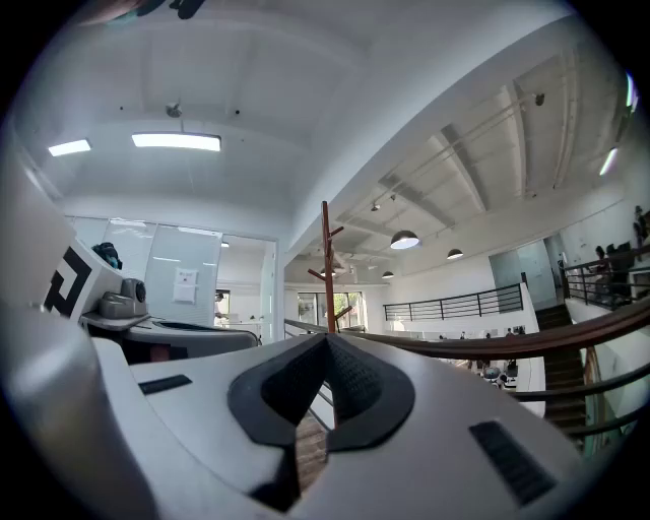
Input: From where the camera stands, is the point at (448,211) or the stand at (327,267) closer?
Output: The stand at (327,267)
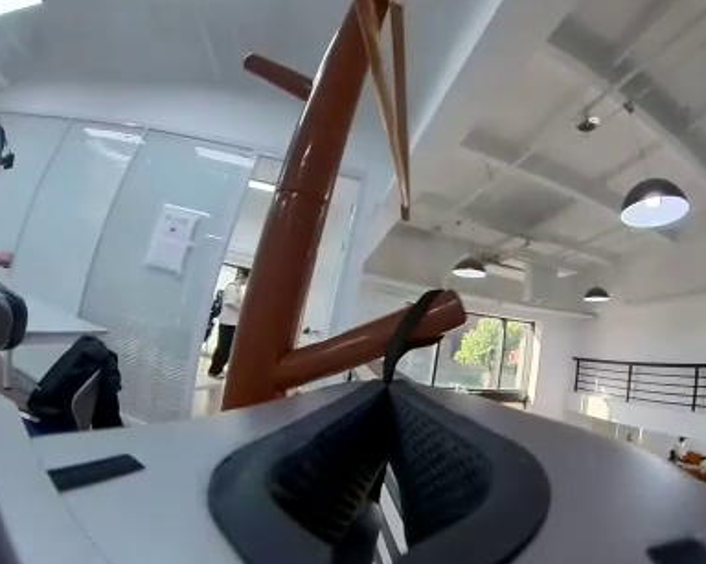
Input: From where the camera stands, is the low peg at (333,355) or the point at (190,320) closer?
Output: The low peg at (333,355)
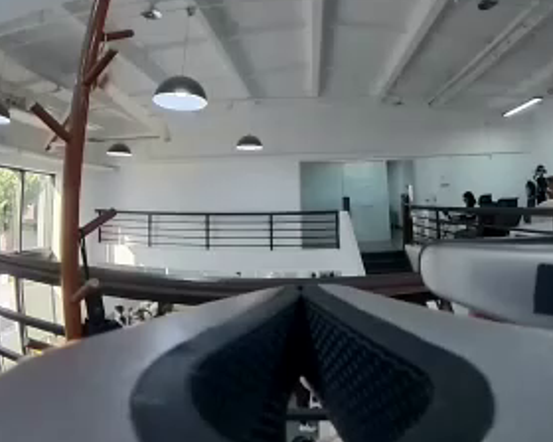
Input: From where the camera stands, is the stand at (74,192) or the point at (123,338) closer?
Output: The point at (123,338)
